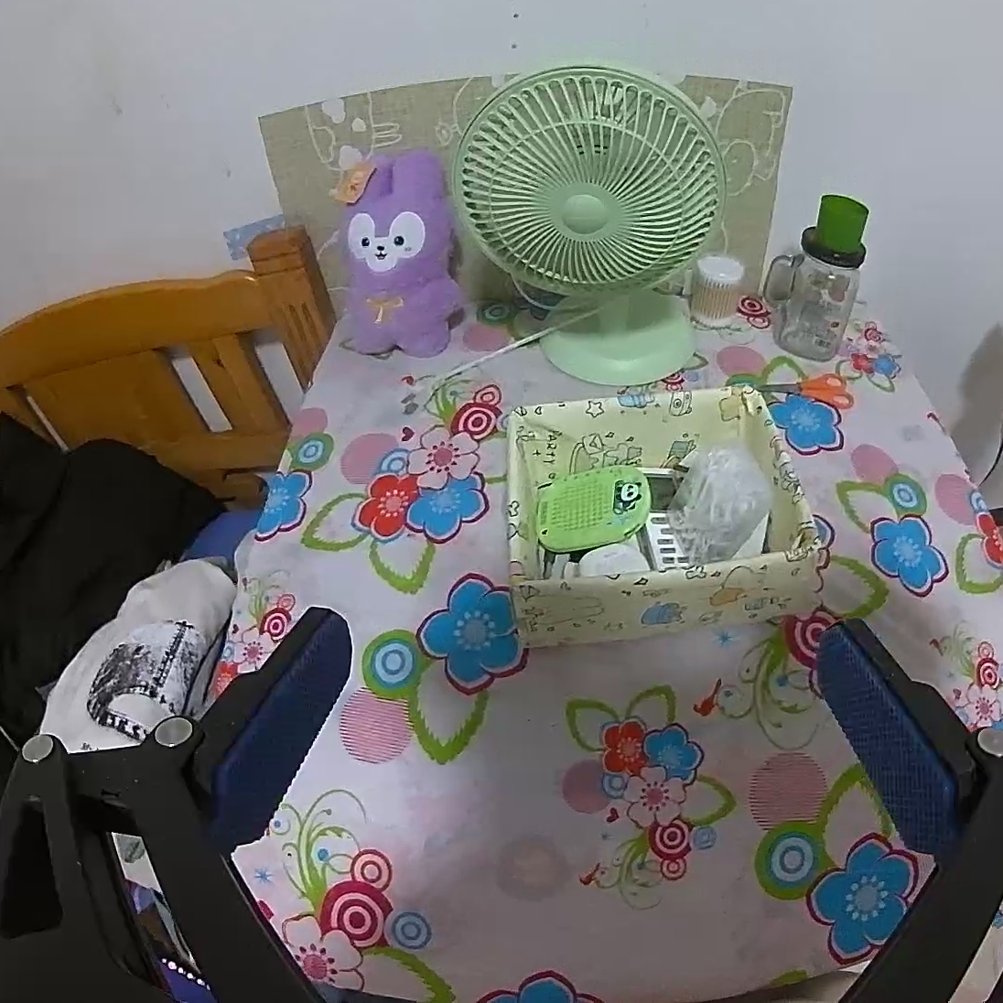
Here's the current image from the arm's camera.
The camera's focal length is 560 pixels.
If a push sent the green desk fan sliding toward the purple plush rabbit, which direction would it head from the camera's viewpoint, right or left?
A. left
B. right
A.

Interpolating halfway from the purple plush rabbit toward the green desk fan, is the new point to the right or left of where you started?
A. left
B. right
B.

If the camera were focused on the purple plush rabbit, would switching to the green desk fan mean focusing nearer?
A. yes
B. no
A.

